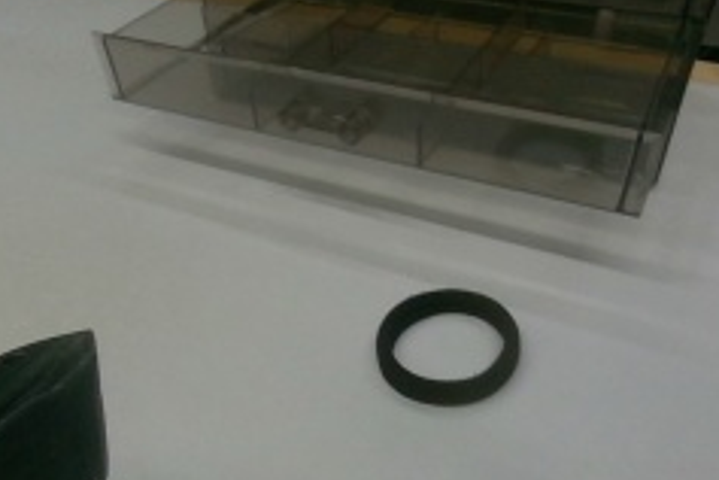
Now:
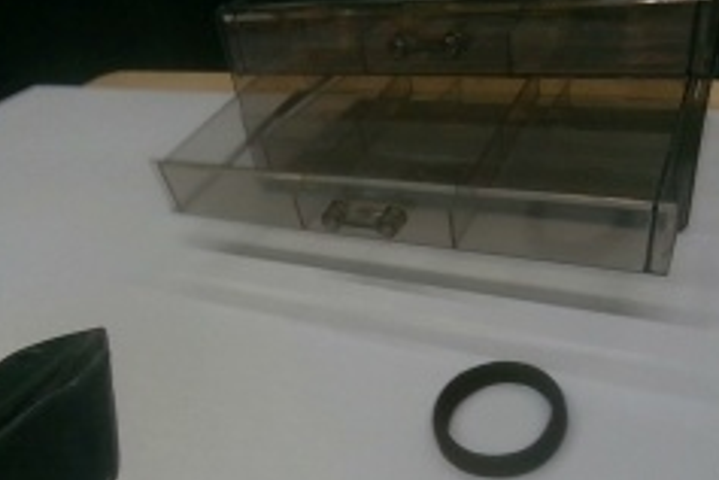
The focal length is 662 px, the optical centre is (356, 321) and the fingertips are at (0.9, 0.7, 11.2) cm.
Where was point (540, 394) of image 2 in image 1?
[492, 327]
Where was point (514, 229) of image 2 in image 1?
[484, 157]
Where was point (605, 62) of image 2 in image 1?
out of view
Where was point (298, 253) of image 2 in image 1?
[249, 164]
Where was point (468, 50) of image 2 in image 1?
out of view
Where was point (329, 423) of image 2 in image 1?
[263, 334]
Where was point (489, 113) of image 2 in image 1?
[469, 44]
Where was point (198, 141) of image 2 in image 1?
[151, 23]
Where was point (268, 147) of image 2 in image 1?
[228, 46]
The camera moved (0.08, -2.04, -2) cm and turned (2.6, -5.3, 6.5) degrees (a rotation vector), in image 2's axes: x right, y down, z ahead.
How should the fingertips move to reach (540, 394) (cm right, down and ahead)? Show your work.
In image 1: (492, 327)
Lens distortion: small
Corrected for the turn = (492, 327) rotated by (-2.6, 5.3, -6.5) degrees = (559, 338)
Parallax in y = 338 − 394 = -56 px
Pixels from centre = 338 − 321 = 17 px
Depth = (focal length × move down − pixels from centre × move ahead) / parallax = (662 × (-2.04) − 17 × (-2)) / (-56) = (-1350.48 − (-34)) / (-56) = -1316.48 / (-56) = 23.5 cm
Right of the camera = (x − centre x) × depth / focal length = (540 − 356) × 23.5 / 662 = 6.5 cm
Down from the camera = (y − centre y) × depth / focal length = (394 − 321) × 23.5 / 662 = 2.6 cm
From the fingertips = (right, down, depth) − fingertips = (6.5, 2.6, 23.5) − (0.9, 0.7, 11.2) = (5.6, 1.9, 12.3) cm
Would the fingertips close on that exact spot? no
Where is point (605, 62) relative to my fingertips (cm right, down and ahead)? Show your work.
In image 1: out of view, so can't triangulate
Depth by eye ≈ 27.0 cm
Right of the camera = (x − centre x) × depth / focal length = (605 − 356) × 27.0 / 662 = 10.2 cm
Down from the camera = (y − centre y) × depth / focal length = (62 − 321) × 27.0 / 662 = -10.6 cm
From the fingertips = (right, down, depth) − fingertips = (10.2, -10.6, 27.0) − (0.9, 0.7, 11.2) = (9.3, -11.3, 15.8) cm
Would the fingertips close on that exact spot? no
